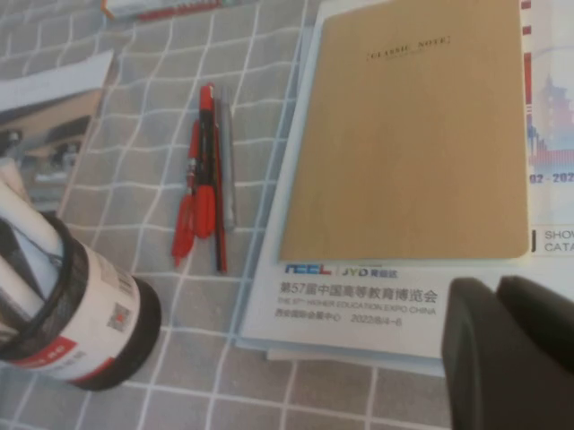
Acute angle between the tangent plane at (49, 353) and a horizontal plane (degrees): 89 degrees
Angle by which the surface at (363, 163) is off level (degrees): 3 degrees
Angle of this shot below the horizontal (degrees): 53 degrees
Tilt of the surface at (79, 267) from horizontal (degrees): 77 degrees
